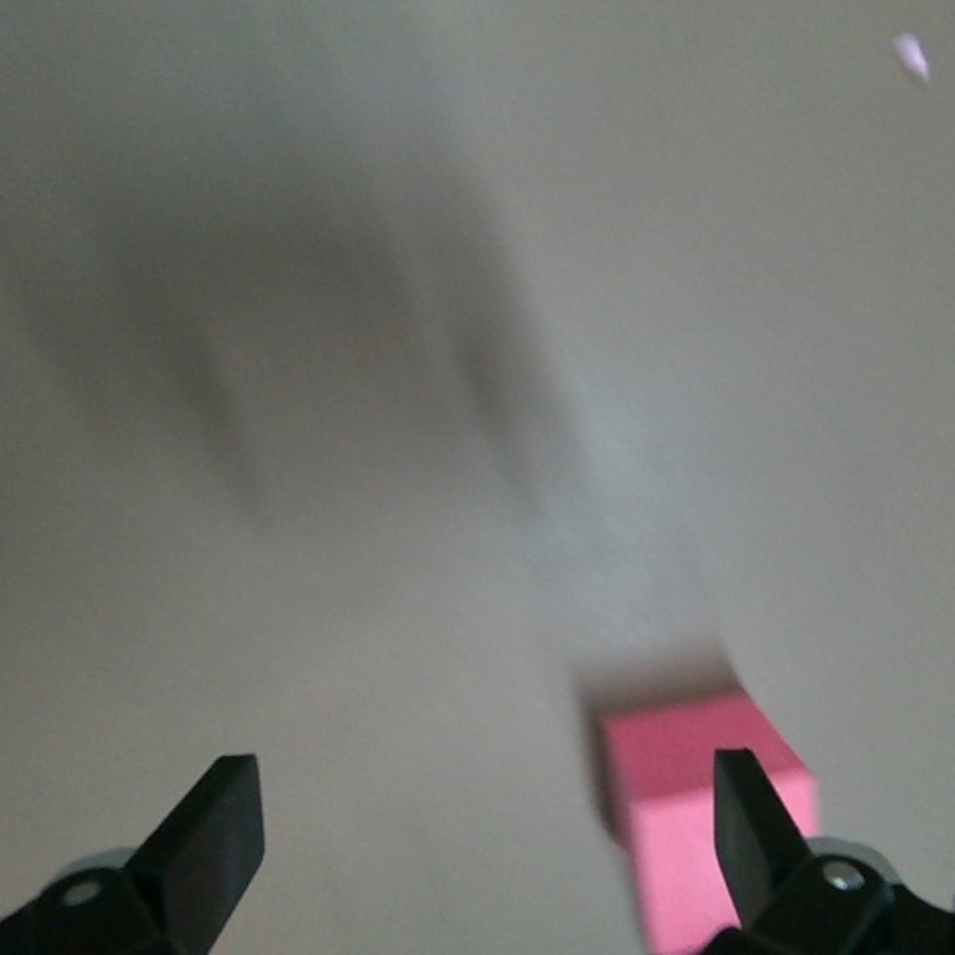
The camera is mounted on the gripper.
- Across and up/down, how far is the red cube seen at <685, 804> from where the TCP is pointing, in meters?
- Right by 0.059 meters, down by 0.057 meters
